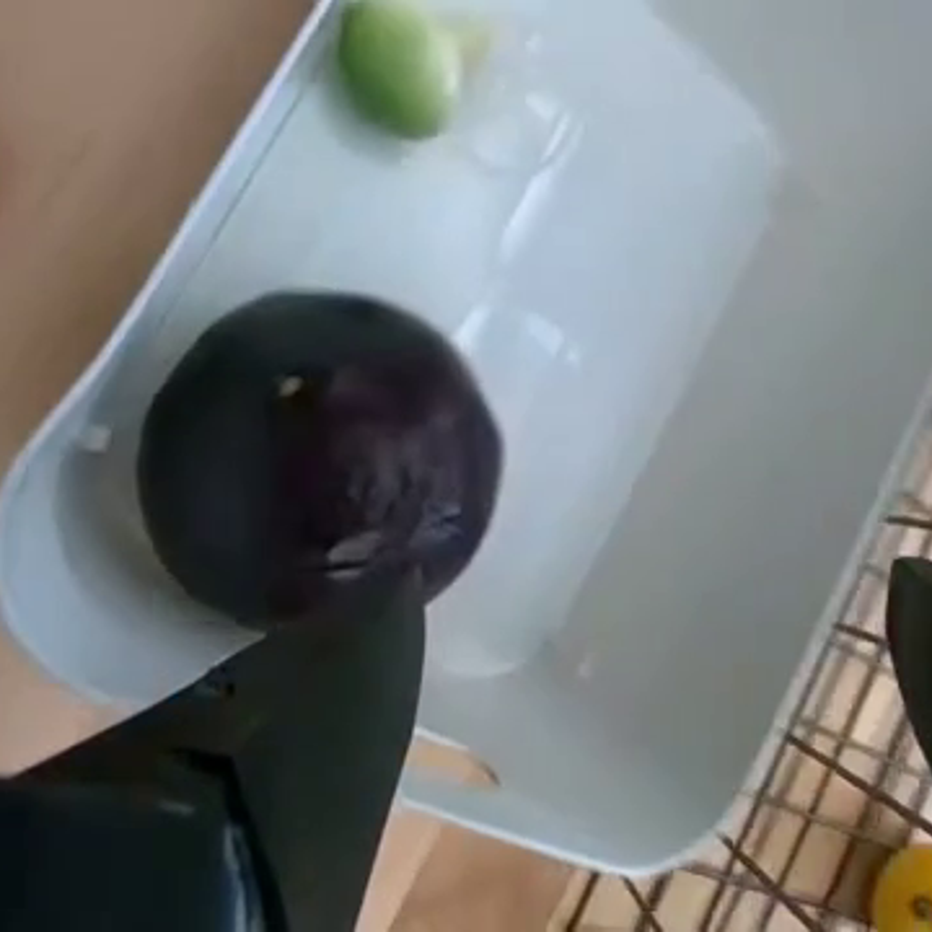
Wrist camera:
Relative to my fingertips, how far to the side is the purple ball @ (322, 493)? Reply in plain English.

About 0.052 m left.

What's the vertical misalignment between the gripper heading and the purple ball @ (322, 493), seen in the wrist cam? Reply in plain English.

Roughly 0.003 m up.

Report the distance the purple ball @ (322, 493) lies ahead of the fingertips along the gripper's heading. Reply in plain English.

Estimated 0.034 m.

